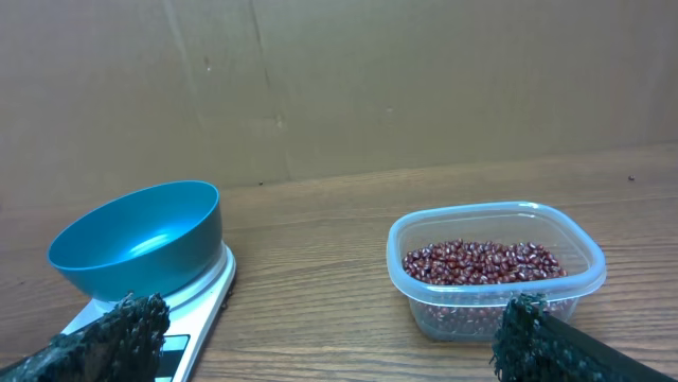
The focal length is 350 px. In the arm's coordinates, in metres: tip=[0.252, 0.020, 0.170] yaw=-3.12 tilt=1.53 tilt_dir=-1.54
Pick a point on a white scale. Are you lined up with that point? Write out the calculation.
White scale: at (196, 301)
Spot straight below the gripper: below the image
Error right in the image: about -0.169 m
Error up in the image: about 0.189 m
Image right, in the arm's axes = (cos(yaw), sin(yaw)) = (cos(-3.12), sin(-3.12)) = (-1.000, -0.022)
Image up, in the arm's axes = (-sin(yaw), cos(yaw)) = (0.022, -1.000)
Move = error right * image right + error up * image up = -0.169 * (-1.000, -0.022) + 0.189 * (0.022, -1.000) = (0.173, -0.185) m
Target = tip + move = (0.252, 0.020) + (0.173, -0.185) = (0.425, -0.165) m
Length of the move = sqrt(0.173^2 + (-0.185)^2) = 0.253 m
Lined up (within 0.02 m)? 0.253 >= 0.02, so no
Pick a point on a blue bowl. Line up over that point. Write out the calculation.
Blue bowl: at (146, 228)
Spot straight below the gripper: below the image
Error right in the image: about -0.261 m
Error up in the image: about 0.289 m
Image right, in the arm's axes = (cos(yaw), sin(yaw)) = (cos(-3.12), sin(-3.12)) = (-1.000, -0.022)
Image up, in the arm's axes = (-sin(yaw), cos(yaw)) = (0.022, -1.000)
Move = error right * image right + error up * image up = -0.261 * (-1.000, -0.022) + 0.289 * (0.022, -1.000) = (0.267, -0.283) m
Target = tip + move = (0.252, 0.020) + (0.267, -0.283) = (0.519, -0.263) m
Length of the move = sqrt(0.267^2 + (-0.283)^2) = 0.389 m
Lined up before moving (within 0.02 m)? 0.389 >= 0.02, so no
